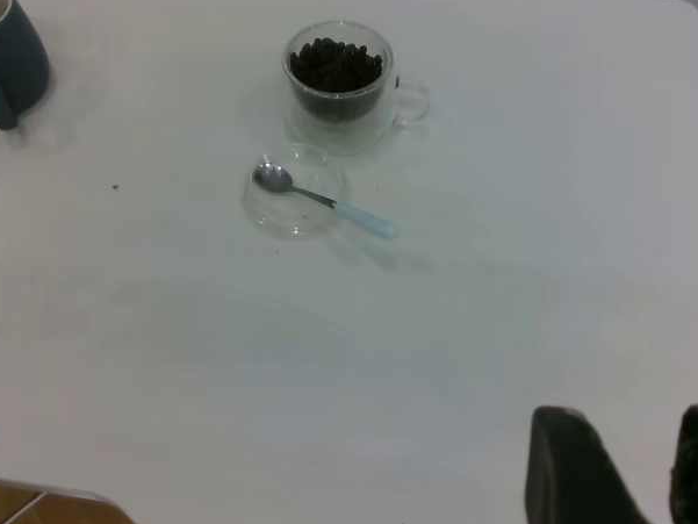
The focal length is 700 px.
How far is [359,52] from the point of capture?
564 millimetres

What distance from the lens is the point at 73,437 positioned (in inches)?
18.46

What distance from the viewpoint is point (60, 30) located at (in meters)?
0.67

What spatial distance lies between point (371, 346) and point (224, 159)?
8.22 inches

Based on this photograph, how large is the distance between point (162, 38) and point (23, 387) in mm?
349

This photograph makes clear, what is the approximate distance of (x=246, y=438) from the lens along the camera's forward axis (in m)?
0.47

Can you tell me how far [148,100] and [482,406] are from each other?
38.7 centimetres

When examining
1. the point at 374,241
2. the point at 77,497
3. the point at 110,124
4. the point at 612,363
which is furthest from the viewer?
the point at 110,124

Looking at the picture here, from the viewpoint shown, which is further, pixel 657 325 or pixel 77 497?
pixel 657 325

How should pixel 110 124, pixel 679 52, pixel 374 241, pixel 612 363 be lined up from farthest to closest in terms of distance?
pixel 679 52 > pixel 110 124 > pixel 374 241 > pixel 612 363

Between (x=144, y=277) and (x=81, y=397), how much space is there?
0.325ft

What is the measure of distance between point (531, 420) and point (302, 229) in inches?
8.76

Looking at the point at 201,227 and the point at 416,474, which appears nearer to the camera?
the point at 416,474

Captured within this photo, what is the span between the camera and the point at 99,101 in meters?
0.62

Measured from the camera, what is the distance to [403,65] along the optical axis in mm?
656

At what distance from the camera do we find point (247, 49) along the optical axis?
663 mm

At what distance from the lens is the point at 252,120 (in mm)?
618

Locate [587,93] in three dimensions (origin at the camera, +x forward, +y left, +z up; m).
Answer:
(0.642, -0.214, 0.152)

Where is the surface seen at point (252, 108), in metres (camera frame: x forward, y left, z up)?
(0.624, 0.085, 0.135)

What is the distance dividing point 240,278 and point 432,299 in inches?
5.72

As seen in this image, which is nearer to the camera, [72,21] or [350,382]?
[350,382]

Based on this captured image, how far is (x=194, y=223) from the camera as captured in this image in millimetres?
559

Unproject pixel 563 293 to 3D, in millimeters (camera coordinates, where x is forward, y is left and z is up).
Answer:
(533, -161, -24)
